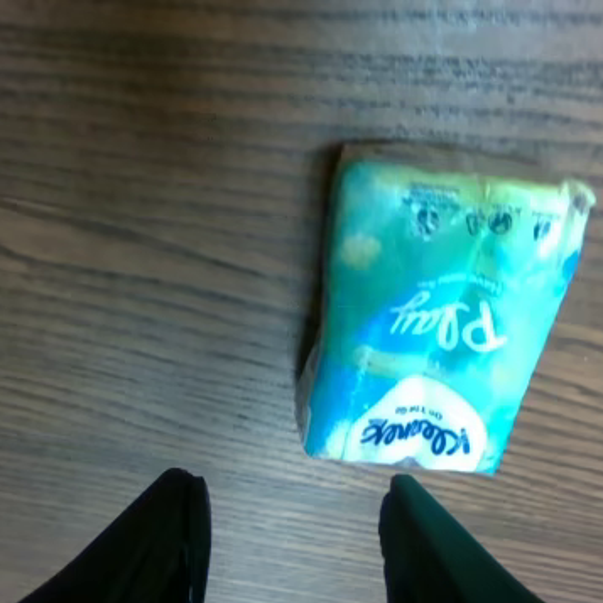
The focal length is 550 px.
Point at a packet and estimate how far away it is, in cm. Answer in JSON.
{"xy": [458, 227], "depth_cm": 10.9}
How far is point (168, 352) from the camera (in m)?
0.15
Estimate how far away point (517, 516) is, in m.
0.18
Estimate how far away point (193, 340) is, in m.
0.15
